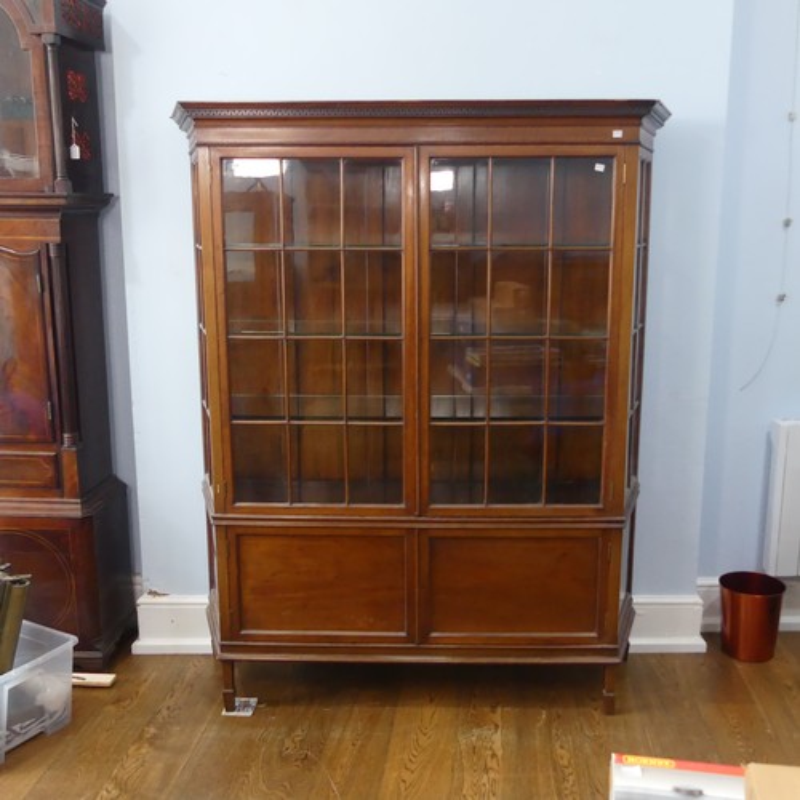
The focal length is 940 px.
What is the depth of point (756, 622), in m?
3.17
